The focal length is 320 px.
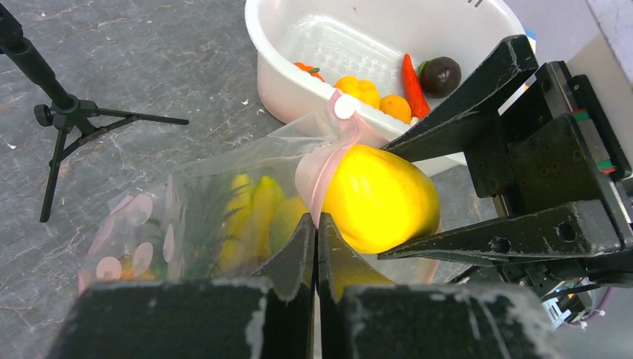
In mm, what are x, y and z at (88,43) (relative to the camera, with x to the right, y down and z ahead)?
(-306, -179, 418)

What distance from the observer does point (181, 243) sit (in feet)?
1.17

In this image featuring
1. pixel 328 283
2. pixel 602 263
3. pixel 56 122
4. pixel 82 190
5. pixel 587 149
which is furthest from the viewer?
pixel 602 263

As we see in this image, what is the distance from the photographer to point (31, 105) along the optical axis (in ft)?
1.23

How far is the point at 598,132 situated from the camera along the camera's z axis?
0.14 metres

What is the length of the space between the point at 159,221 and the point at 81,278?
0.297 feet

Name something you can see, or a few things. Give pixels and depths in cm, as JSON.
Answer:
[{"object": "zip-top bag", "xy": [201, 202], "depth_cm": 37.4}]

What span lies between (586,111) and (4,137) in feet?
1.70

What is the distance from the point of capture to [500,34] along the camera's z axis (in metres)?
0.46

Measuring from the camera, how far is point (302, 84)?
30.9cm

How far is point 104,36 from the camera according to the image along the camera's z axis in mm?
427

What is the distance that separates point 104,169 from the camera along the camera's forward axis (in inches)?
14.75

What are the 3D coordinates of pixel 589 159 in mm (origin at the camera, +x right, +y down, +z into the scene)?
(110, -9, 131)

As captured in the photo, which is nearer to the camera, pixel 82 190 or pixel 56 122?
pixel 56 122

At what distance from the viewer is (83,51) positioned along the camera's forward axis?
0.41 metres

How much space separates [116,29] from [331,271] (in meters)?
0.51

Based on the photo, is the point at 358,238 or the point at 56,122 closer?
the point at 358,238

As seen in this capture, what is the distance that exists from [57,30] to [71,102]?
178 mm
